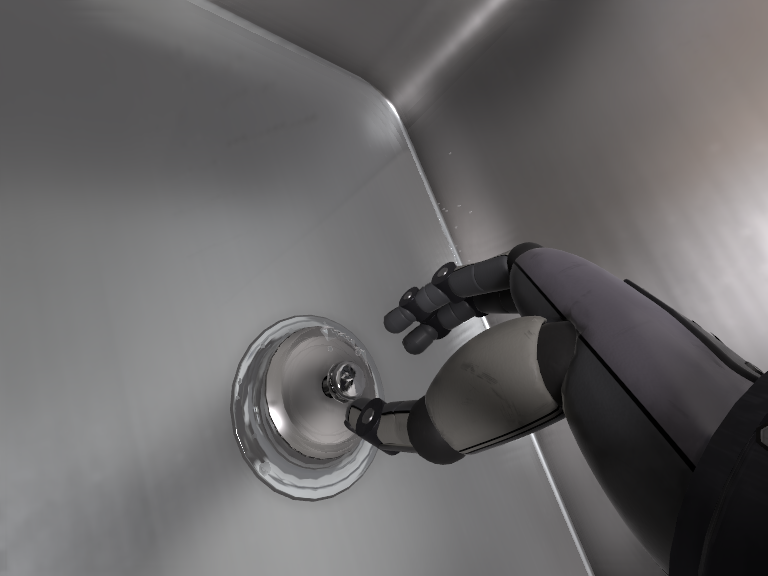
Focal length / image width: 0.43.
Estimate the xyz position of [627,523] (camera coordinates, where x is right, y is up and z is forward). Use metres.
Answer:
(0.040, -0.039, 0.057)

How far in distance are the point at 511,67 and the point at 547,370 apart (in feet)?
1.02

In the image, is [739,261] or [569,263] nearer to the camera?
[569,263]

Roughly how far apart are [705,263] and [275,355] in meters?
0.28

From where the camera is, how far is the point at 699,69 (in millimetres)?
222

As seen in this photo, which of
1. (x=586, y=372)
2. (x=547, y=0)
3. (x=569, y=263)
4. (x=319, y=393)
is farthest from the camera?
(x=547, y=0)

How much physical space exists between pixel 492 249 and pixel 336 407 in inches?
8.34

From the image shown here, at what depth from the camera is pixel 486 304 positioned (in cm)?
14.8

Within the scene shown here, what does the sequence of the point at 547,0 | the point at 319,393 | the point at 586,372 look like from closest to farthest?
the point at 586,372
the point at 319,393
the point at 547,0

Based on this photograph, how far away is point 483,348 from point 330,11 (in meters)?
0.31

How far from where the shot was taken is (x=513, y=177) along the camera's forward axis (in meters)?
0.30

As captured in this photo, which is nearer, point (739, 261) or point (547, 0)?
point (739, 261)

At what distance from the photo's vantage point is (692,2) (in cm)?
22.2

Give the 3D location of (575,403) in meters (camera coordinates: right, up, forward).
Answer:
(0.036, -0.021, 0.064)

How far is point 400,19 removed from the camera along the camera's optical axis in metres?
0.30

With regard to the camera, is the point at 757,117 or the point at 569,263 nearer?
the point at 569,263

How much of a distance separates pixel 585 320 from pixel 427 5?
0.34 m

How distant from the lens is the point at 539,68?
281mm

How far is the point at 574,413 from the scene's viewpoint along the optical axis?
0.06 m

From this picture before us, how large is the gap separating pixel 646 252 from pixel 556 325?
22.9cm

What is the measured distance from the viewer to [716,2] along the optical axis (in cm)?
21.5

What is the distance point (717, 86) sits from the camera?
0.715ft

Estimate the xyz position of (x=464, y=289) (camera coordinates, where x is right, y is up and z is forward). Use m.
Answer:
(0.032, -0.001, 0.138)
